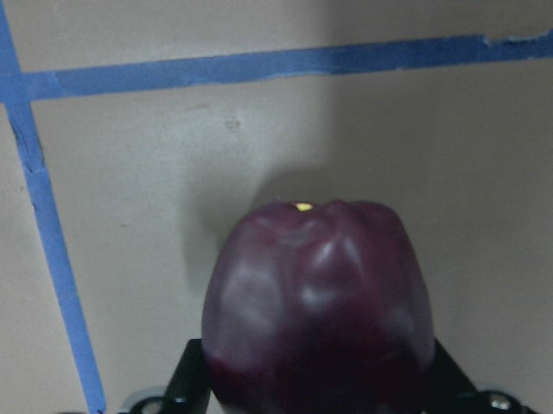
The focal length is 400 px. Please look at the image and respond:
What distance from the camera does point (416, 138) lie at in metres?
0.153

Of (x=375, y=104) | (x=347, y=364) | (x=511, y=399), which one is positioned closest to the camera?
(x=511, y=399)

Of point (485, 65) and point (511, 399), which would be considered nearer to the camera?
point (511, 399)

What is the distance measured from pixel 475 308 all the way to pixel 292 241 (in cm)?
9.8

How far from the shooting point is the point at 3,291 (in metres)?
0.176

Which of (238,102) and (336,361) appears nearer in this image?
(336,361)

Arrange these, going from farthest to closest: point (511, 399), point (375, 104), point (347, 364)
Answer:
1. point (375, 104)
2. point (347, 364)
3. point (511, 399)

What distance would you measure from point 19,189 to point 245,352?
113 millimetres

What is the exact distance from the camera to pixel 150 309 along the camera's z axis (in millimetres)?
178

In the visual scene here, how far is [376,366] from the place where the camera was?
0.127 meters

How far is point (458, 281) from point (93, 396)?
0.179 meters

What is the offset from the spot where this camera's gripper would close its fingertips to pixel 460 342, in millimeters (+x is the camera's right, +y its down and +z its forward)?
(70, 4, 22)

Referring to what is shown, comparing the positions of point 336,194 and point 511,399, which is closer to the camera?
point 511,399

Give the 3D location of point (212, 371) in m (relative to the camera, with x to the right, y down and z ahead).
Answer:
(-0.022, 0.056, 0.137)

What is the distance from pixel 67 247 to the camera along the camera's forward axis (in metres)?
0.169

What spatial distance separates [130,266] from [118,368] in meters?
0.055

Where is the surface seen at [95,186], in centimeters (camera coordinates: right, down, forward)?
(-7.3, -0.9, 16.0)

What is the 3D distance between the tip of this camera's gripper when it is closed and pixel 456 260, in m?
0.073

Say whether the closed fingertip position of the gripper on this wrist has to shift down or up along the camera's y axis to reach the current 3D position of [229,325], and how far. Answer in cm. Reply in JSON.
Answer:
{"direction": "up", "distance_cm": 1.8}

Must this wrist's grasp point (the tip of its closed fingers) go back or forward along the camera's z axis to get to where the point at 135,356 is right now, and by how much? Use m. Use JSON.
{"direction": "forward", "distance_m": 0.026}

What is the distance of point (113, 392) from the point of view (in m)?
0.193

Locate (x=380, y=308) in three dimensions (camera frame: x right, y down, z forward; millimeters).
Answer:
(33, 32, 128)

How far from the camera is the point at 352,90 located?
0.148 meters

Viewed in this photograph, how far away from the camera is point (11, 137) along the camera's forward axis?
154 millimetres

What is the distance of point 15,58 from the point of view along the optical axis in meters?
0.145

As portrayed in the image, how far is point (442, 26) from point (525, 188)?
7.2 cm
